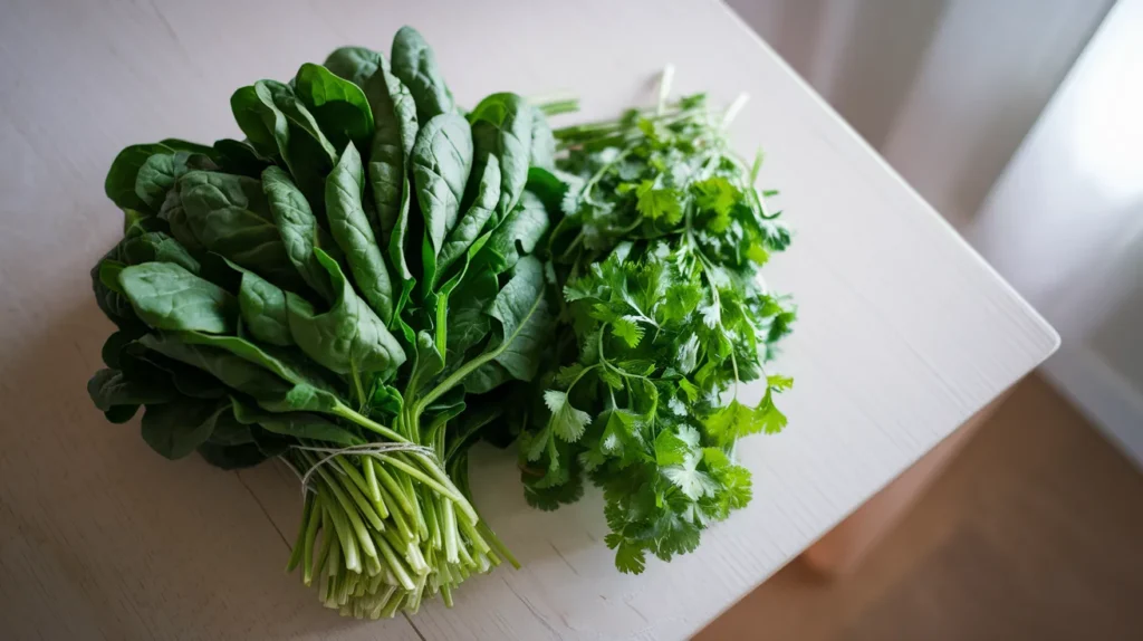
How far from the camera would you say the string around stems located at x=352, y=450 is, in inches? 19.7 in
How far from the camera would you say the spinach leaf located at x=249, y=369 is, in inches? 18.1 in
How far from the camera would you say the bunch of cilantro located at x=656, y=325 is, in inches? 20.7 in
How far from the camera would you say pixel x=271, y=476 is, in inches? 22.2 in
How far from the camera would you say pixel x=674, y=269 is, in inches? 21.2 in
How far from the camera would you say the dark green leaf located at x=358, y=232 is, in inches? 18.8 in
